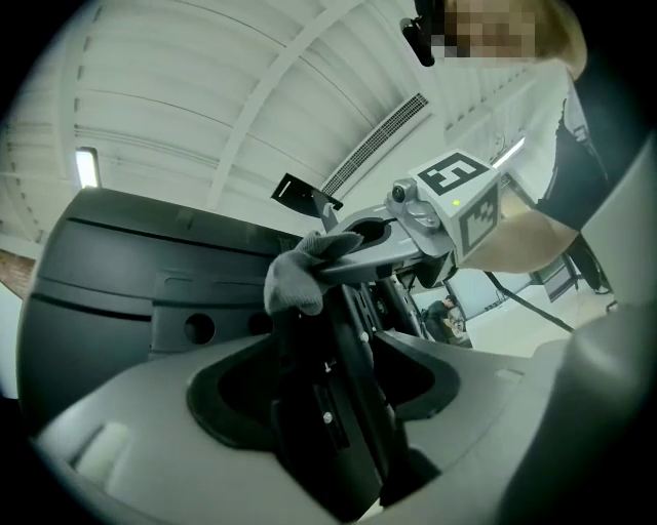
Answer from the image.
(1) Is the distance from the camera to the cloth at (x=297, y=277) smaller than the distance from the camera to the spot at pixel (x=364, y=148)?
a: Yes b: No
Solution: a
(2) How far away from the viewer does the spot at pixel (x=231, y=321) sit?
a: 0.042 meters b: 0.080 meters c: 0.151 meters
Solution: c
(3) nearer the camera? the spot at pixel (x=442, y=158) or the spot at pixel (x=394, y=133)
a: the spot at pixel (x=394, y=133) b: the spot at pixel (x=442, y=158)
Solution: b
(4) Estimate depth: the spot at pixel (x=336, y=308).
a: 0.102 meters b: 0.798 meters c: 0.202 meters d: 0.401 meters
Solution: c
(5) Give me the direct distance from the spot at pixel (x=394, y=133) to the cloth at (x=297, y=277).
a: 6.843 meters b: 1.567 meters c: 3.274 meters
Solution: b
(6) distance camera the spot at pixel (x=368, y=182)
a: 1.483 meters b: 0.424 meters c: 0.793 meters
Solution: a
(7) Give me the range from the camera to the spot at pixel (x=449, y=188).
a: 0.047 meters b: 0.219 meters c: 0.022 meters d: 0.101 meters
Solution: d
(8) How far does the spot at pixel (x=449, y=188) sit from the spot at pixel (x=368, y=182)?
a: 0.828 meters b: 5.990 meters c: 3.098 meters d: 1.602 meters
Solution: d
